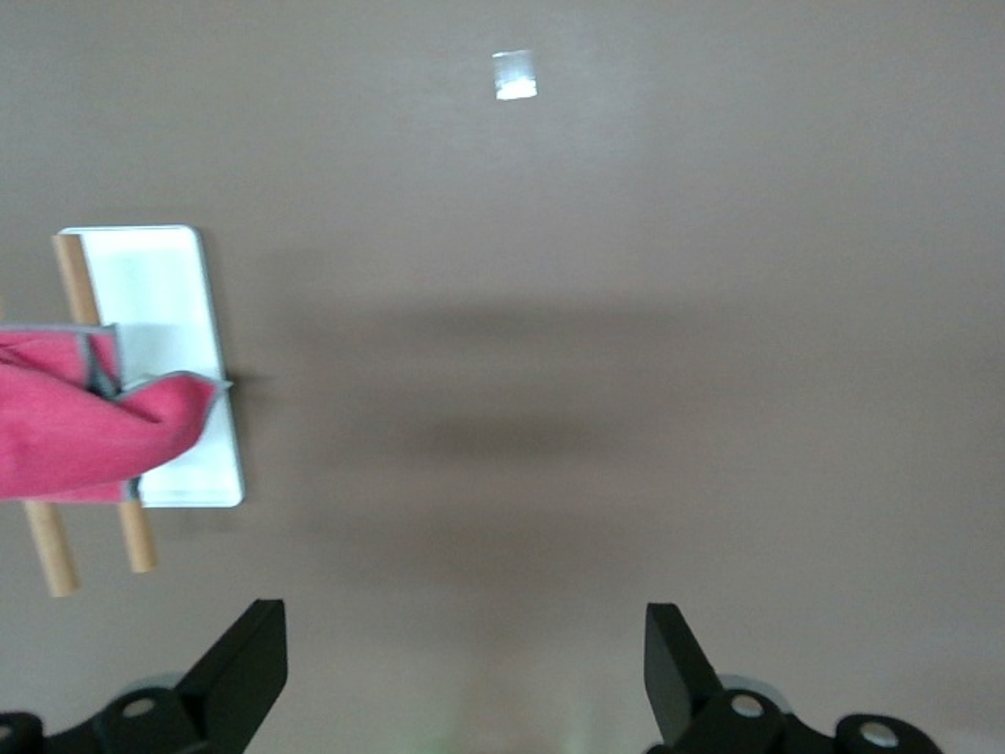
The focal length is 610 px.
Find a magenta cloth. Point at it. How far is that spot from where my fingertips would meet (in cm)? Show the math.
Where the fingertips would meet: at (469, 613), depth: about 16.4 cm
Magenta cloth: at (79, 421), depth: about 36.3 cm
Forward = object depth - fingertip depth = 36.3 - 16.4 = 19.9 cm
Right of the fingertips: about -24.7 cm
Down from the fingertips: about -3.9 cm
Straight-line distance = sqrt(forward^2 + right^2 + down^2) = sqrt(19.9^2 + (-24.7)^2 + (-3.9)^2) = 32.0 cm
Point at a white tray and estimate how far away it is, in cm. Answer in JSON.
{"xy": [165, 307], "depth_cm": 48.6}
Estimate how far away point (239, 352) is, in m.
0.502
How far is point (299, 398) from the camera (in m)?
0.512
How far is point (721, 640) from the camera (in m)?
0.576
